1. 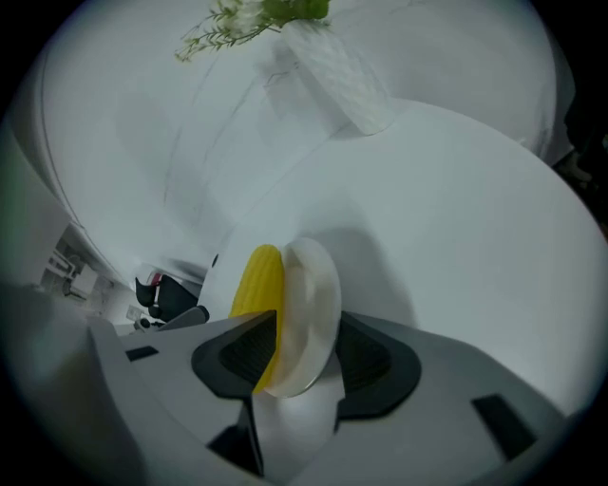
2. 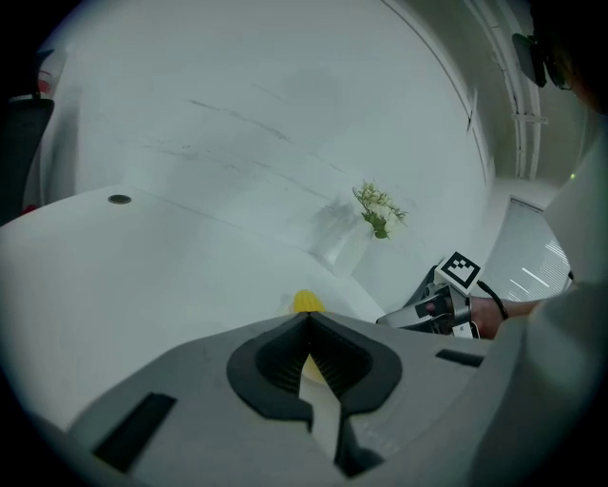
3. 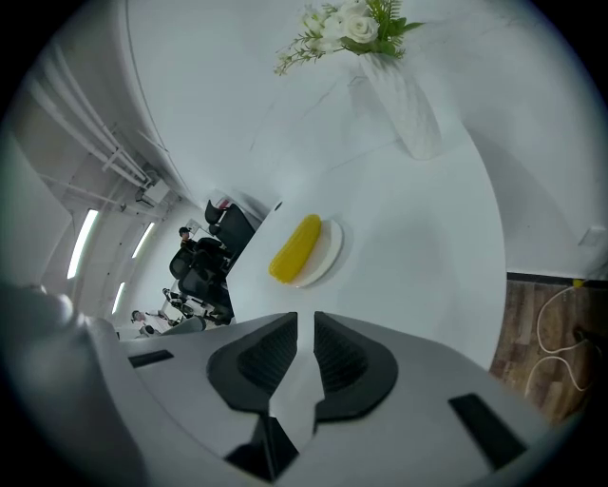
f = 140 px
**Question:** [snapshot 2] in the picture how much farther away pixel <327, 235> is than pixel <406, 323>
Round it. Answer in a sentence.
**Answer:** The gap is 41 cm.

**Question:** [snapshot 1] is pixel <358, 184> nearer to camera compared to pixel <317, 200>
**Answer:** yep

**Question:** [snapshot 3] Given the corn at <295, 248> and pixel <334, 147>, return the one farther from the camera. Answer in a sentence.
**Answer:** Pixel <334, 147> is the farther one.

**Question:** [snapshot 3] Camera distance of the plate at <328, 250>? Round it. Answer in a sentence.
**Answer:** It's about 26 cm away.

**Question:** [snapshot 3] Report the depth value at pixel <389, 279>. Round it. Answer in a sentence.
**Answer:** The depth is 15 cm.

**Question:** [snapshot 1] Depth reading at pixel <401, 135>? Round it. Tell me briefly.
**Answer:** Somewhere near 15 cm.

